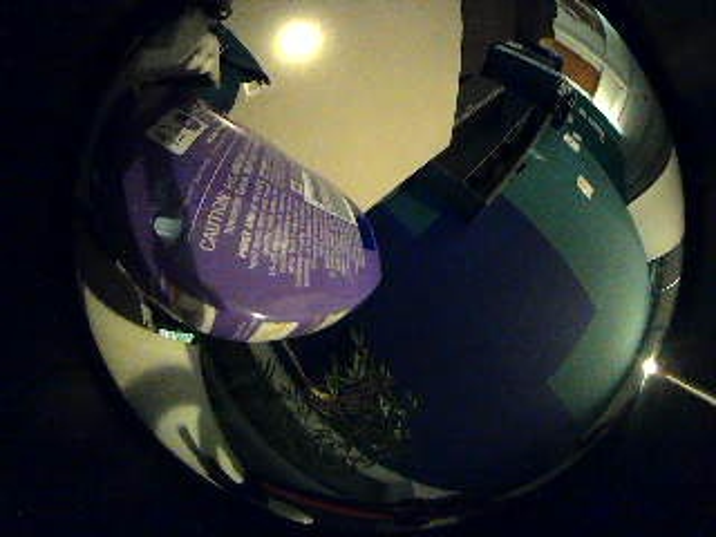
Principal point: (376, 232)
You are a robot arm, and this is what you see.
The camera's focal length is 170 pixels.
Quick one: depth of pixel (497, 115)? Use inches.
46.7 in
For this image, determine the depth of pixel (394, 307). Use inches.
51.9 in
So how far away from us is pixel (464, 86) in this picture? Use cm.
130.3 cm
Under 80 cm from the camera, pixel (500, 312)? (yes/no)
No
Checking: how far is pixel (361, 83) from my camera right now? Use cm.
27.3 cm
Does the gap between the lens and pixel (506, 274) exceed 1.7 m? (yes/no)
No
